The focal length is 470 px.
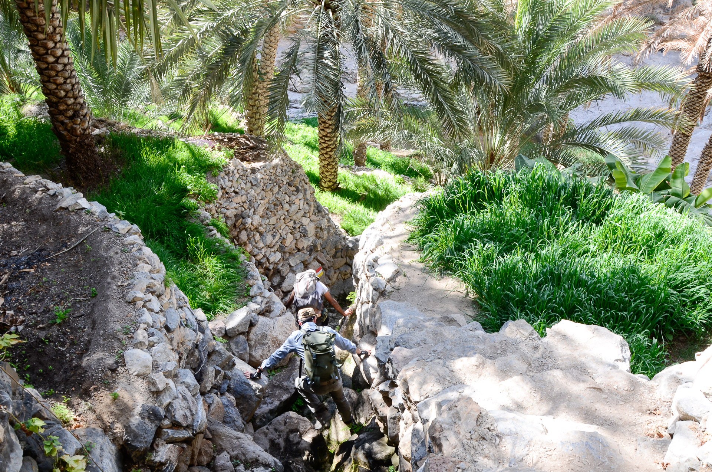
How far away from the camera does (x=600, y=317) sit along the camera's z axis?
3955 mm

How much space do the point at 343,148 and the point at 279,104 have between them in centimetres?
180

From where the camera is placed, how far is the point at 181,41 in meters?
7.42

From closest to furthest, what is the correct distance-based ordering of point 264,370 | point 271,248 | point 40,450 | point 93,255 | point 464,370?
point 40,450 → point 464,370 → point 93,255 → point 264,370 → point 271,248

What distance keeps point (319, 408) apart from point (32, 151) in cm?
484

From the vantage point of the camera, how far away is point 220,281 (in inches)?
214

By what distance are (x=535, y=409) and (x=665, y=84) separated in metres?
7.41

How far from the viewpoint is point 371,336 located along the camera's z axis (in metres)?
4.95

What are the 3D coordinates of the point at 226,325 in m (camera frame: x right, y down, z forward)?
(-1.40, 0.97, 5.07)

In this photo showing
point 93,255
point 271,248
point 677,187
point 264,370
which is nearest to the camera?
point 93,255

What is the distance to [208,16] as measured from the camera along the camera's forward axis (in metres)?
7.41

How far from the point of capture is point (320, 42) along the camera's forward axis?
289 inches

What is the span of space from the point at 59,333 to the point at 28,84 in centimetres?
954

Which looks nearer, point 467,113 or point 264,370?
point 264,370

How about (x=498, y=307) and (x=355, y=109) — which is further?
(x=355, y=109)

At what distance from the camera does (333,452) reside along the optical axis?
4414 mm

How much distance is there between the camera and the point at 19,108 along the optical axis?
730cm

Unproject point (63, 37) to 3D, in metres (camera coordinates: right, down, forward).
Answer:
(-2.65, -1.80, 4.26)

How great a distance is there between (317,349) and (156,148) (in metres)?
4.43

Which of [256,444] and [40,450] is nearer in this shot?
[40,450]

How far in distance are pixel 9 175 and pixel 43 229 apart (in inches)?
43.5

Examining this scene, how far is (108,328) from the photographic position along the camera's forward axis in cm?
318

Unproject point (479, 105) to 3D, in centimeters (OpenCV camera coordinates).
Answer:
(226, -238, 857)
